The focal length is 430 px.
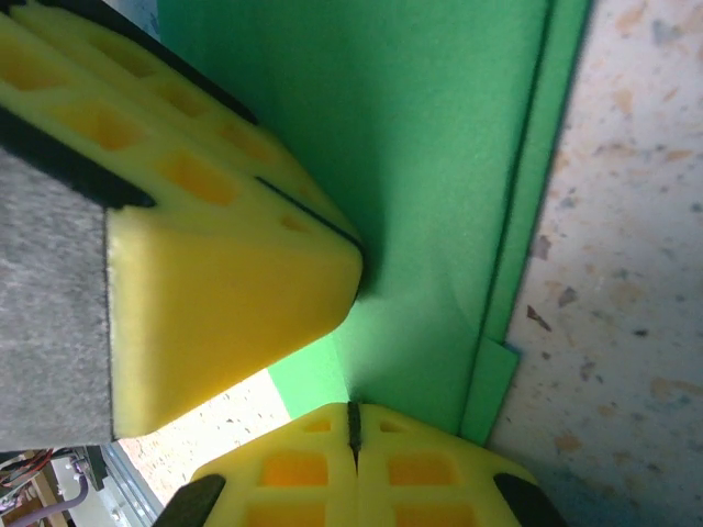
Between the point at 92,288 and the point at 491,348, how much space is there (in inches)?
2.09

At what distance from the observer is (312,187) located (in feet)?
0.255

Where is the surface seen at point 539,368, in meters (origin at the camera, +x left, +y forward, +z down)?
(-0.027, 0.061, 0.014)

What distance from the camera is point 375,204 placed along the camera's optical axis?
7.2 cm

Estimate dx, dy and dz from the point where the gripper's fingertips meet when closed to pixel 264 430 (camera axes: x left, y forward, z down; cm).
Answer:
(2.8, 3.7, 1.5)

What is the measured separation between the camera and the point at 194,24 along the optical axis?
9.1cm

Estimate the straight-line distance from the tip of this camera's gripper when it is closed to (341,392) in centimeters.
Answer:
0.8

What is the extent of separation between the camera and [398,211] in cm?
6.9

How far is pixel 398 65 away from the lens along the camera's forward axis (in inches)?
2.41

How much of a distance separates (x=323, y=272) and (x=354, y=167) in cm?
2.0

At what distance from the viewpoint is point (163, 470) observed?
230 millimetres

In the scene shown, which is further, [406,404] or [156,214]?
[406,404]

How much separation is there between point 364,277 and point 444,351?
0.019 meters

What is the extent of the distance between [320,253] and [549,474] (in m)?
0.049

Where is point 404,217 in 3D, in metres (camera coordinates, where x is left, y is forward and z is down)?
(-0.008, 0.068, -0.008)

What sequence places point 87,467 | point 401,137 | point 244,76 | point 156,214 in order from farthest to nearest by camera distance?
point 87,467
point 244,76
point 401,137
point 156,214

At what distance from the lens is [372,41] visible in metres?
0.063

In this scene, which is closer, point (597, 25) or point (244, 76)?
point (597, 25)

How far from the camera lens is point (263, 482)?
65 millimetres

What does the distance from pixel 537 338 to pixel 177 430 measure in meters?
0.178

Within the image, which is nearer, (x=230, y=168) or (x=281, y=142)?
(x=230, y=168)

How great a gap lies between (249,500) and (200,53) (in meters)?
0.088

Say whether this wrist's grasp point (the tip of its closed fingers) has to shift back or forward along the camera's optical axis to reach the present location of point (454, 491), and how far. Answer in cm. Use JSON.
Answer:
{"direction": "back", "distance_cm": 3.4}

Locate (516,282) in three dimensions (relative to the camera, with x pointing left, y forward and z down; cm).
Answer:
(-2.3, 6.0, 0.2)

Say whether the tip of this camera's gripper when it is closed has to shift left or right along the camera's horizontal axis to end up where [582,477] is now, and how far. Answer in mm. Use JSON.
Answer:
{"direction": "right", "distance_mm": 32}

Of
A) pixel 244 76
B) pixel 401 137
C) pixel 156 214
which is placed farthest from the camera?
pixel 244 76

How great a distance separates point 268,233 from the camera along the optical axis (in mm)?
55
